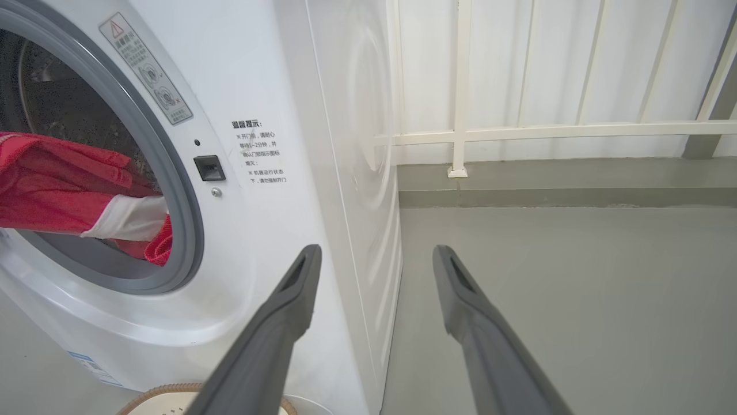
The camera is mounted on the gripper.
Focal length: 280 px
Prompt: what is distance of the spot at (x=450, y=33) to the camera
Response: 833 millimetres

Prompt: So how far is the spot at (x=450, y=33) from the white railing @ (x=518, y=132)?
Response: 383 millimetres

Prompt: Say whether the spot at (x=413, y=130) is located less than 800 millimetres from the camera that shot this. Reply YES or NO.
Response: NO

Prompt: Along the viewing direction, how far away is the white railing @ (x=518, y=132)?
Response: 921 millimetres

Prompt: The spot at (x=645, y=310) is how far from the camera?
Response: 542 millimetres

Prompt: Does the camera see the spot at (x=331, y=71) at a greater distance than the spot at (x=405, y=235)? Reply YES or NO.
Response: NO

